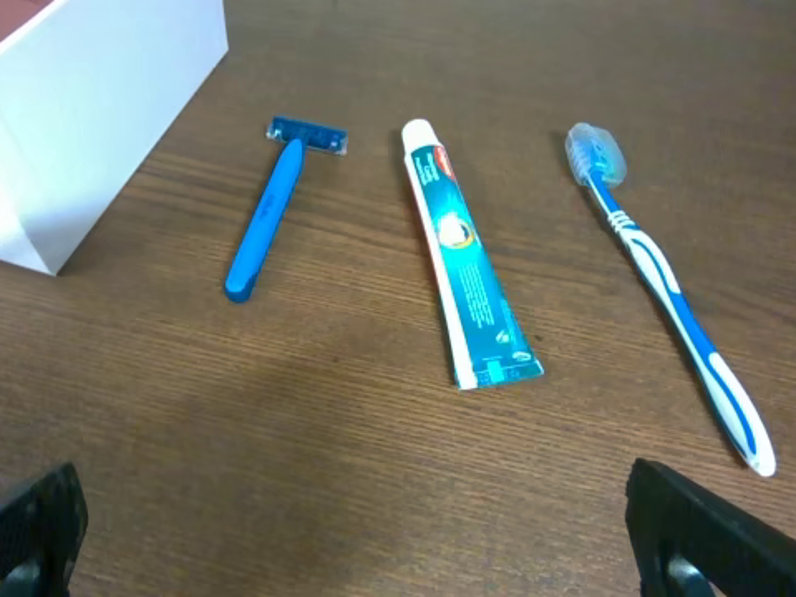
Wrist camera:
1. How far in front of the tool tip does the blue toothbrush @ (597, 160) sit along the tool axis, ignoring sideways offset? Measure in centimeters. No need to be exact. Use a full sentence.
To be level with the blue toothbrush @ (597, 160), the gripper must still advance 22 cm.
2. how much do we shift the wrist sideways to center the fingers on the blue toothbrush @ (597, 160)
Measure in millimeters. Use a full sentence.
The lateral shift required before the jaws line up with the blue toothbrush @ (597, 160) is 133 mm right.
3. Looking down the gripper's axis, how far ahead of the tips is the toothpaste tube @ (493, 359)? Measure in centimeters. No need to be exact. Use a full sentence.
The forward distance from the fingertips along the gripper's axis to the toothpaste tube @ (493, 359) is 11 cm.
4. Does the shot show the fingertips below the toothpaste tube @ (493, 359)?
Yes.
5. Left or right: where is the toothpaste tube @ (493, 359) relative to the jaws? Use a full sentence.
In this image, the toothpaste tube @ (493, 359) sits on the gripper's right.
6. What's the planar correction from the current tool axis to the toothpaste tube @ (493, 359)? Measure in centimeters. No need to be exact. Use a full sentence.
In the gripper's frame, pointing the fingers straight at the toothpaste tube @ (493, 359) calls for a shift of 6 cm right and 4 cm down.
